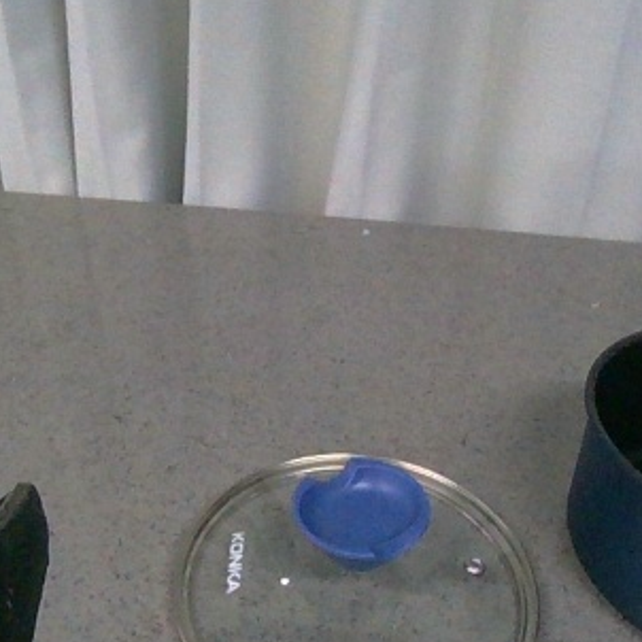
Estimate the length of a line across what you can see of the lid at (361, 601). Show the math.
Physical size ≈ 16.5 cm
Edges: (179, 580), (536, 623)
Size in the image = sqrt((536 - 179)^2 + (623 - 580)^2) = 360 px
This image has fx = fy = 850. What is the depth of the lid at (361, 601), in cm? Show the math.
Distance from the camera = focal length * physical size / size in the image = 850 * 16.5 / 360 = 39.0 cm
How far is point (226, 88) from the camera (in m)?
0.691
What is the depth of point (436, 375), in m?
0.553
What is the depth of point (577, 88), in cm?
66.5
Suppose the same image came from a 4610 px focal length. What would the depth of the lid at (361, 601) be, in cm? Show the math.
Distance from the camera = focal length * physical size / size in the image = 4610 * 16.5 / 360 = 211.3 cm
